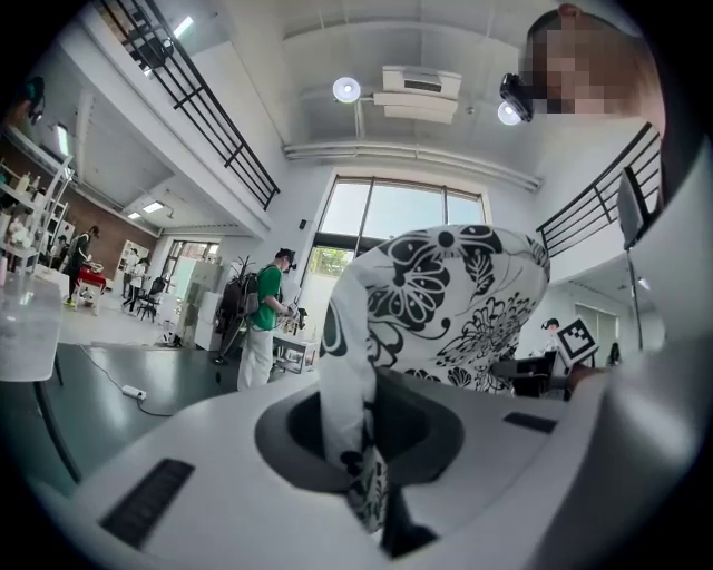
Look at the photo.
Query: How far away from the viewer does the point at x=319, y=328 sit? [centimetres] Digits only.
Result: 294.2
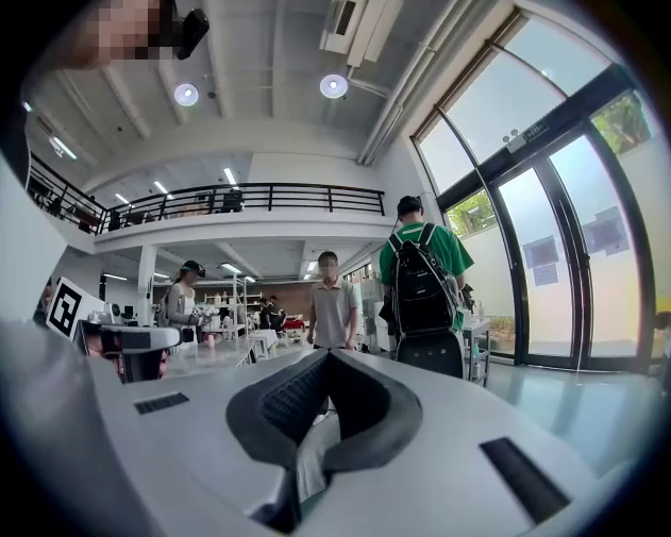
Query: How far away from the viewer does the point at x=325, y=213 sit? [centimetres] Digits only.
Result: 300.5
